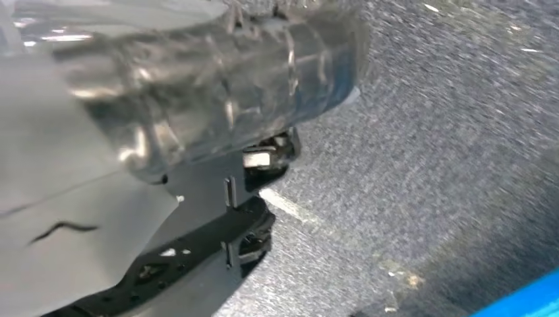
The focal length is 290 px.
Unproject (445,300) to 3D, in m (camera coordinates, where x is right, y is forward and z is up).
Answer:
(0.213, 0.364, -0.179)

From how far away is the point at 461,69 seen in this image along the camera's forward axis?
26.5 cm

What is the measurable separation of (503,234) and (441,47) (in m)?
0.216

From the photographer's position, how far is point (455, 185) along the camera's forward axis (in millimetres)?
307

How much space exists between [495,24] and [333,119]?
164 millimetres

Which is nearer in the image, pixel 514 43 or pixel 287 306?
pixel 514 43

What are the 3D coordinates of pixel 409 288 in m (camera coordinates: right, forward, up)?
(0.171, 0.373, -0.169)

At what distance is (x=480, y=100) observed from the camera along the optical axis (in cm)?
27.0

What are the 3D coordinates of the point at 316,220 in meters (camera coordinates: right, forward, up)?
(0.049, 0.374, -0.079)

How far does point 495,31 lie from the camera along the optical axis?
248 mm

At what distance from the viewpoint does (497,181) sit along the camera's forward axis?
29.3 cm

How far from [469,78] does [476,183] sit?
0.365 ft

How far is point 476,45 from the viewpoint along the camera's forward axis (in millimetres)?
255

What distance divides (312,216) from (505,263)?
0.227 m

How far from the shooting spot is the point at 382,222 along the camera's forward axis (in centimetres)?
34.9

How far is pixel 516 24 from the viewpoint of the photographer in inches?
9.53

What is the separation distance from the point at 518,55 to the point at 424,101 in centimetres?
8.2

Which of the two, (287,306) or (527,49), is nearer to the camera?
(527,49)

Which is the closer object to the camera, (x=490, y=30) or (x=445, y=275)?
(x=490, y=30)

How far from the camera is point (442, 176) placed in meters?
0.307

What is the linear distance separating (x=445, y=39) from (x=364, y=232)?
230mm
